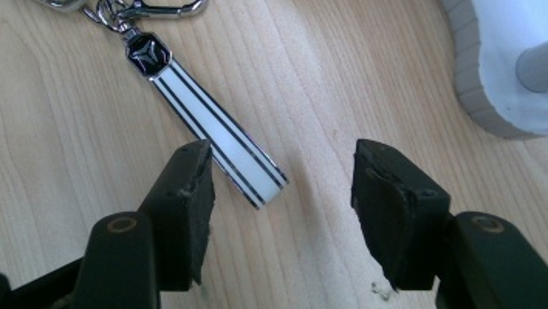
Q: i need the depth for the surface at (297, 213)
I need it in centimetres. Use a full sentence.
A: The surface at (297, 213) has a depth from the camera of 15 cm.
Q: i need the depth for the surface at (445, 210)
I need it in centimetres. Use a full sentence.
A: The surface at (445, 210) has a depth from the camera of 7 cm.
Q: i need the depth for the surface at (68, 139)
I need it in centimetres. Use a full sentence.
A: The surface at (68, 139) has a depth from the camera of 14 cm.
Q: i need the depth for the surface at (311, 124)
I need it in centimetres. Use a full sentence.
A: The surface at (311, 124) has a depth from the camera of 15 cm.
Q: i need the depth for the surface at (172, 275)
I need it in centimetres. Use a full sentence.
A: The surface at (172, 275) has a depth from the camera of 7 cm.
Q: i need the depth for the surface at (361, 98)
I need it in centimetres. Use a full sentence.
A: The surface at (361, 98) has a depth from the camera of 16 cm.
